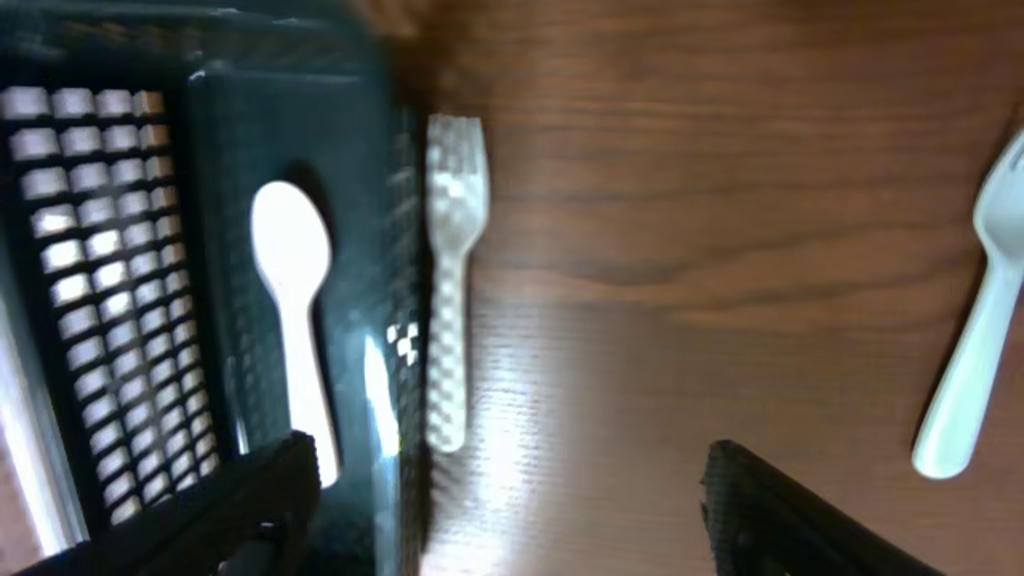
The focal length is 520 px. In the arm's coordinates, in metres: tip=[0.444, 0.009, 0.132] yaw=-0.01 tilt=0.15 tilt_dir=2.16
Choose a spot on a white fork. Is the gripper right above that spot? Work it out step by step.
White fork: pixel (456, 154)
Spot straight below the gripper: (536, 269)
Error right in the image ≈ -0.032 m
Error up in the image ≈ 0.050 m
Image right, in the arm's axes = (cos(yaw), sin(yaw)) = (cos(-0.01), sin(-0.01)) = (1.000, -0.010)
Image up, in the arm's axes = (-sin(yaw), cos(yaw)) = (0.010, 1.000)
Move = error right × image right + error up × image up = -0.032 × (1.000, -0.010) + 0.050 × (0.010, 1.000) = (-0.032, 0.050) m
Goal = tip + move = (0.444, 0.009) + (-0.032, 0.050) = (0.412, 0.059) m
Distance to move = √((-0.032)² + 0.050²) = 0.059 m
Lined up (within 0.02 m)? 0.059 ≥ 0.02, so no
